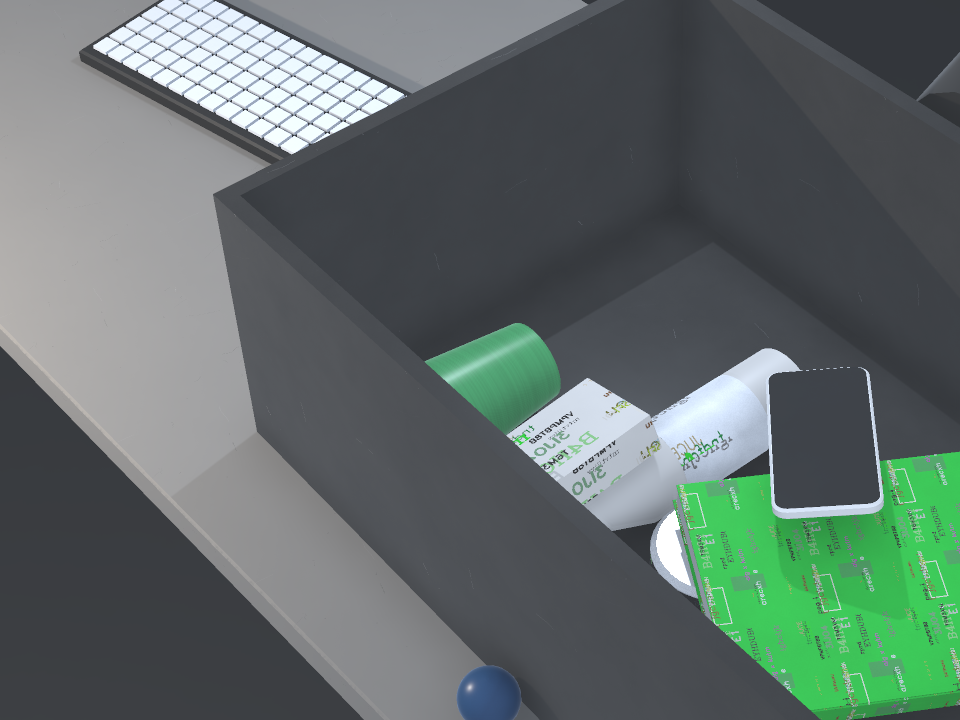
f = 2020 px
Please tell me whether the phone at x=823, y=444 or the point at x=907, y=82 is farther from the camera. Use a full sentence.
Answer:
Given the phone at x=823, y=444 and the point at x=907, y=82, the farther one from the lens is the point at x=907, y=82.
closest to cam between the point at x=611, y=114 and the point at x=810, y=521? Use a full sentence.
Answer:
Of the point at x=611, y=114 and the point at x=810, y=521, the camera is closer to the point at x=810, y=521.
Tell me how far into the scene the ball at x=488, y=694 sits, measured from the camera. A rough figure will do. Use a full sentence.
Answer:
Seen from the camera, the ball at x=488, y=694 lies at a depth of 1.2 m.
